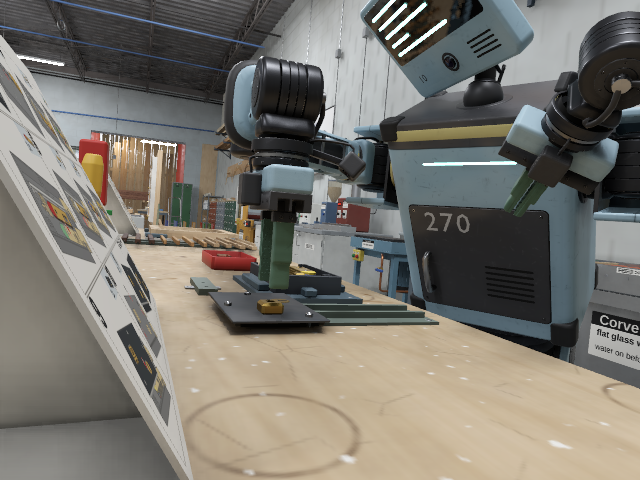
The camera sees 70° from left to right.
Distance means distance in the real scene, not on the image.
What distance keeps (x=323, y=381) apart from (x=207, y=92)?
14.690m

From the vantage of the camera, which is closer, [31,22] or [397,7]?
[397,7]

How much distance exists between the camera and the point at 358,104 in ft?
17.470

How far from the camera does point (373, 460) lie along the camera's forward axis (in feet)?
0.791

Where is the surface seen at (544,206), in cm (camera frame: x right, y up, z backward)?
(37.8, 5.6, -76.3)

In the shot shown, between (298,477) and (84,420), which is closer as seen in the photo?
(298,477)

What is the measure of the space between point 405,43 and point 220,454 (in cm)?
83.4

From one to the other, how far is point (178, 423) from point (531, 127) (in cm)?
46.0

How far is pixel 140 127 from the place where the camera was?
45.584ft

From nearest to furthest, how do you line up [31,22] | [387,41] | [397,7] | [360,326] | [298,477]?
1. [298,477]
2. [360,326]
3. [397,7]
4. [387,41]
5. [31,22]

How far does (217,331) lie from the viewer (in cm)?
47.6

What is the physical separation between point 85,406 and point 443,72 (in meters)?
0.815

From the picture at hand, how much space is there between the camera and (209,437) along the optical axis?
9.89 inches

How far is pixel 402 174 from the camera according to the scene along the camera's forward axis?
2.965 ft

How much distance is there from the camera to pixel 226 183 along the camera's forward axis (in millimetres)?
13203

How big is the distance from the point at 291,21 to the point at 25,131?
8.724 meters

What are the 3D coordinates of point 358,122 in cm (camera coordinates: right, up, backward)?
(45.0, 137.4, -529.5)

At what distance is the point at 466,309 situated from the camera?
96.4 centimetres

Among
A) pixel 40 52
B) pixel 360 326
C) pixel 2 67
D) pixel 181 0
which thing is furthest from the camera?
pixel 40 52

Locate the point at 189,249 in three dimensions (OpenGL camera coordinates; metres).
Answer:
(-0.413, -0.030, -1.433)

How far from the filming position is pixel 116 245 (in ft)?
1.445

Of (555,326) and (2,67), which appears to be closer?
(2,67)

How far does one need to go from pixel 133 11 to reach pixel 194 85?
16.096ft
